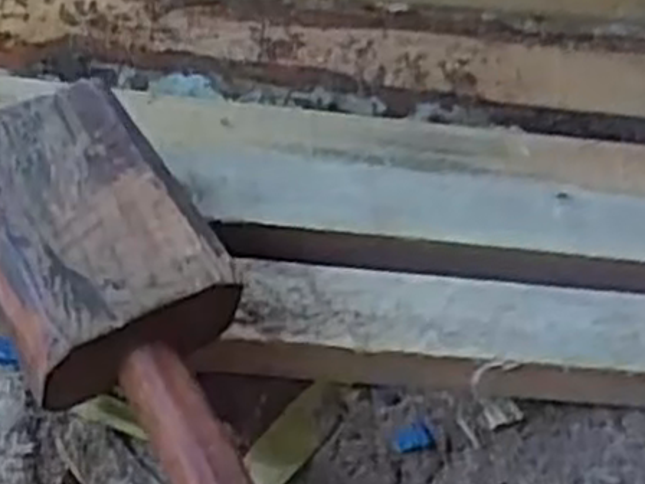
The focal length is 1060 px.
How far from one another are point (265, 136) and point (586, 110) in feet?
0.842

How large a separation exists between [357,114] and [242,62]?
9.6 centimetres

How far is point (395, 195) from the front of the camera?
773 millimetres

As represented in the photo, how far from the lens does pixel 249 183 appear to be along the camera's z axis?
742 mm

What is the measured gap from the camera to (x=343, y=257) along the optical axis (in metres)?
0.723

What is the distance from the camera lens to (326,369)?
69.6 centimetres

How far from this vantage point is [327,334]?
0.678 metres

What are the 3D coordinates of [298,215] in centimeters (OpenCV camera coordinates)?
(-1.7, -1.9, 73.6)

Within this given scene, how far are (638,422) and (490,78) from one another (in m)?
0.271

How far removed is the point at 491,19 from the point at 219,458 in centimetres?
45.2

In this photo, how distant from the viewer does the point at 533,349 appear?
70.7 cm

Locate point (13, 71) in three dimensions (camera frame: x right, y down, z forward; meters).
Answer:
(-0.233, -0.128, 0.769)

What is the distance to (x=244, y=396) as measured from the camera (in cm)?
71.1

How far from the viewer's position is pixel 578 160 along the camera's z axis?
0.835 metres

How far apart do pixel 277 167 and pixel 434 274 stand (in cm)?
13.1

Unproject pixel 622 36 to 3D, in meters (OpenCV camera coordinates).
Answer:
(0.232, -0.163, 0.869)

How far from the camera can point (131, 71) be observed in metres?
0.791

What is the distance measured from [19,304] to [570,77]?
49.1 cm
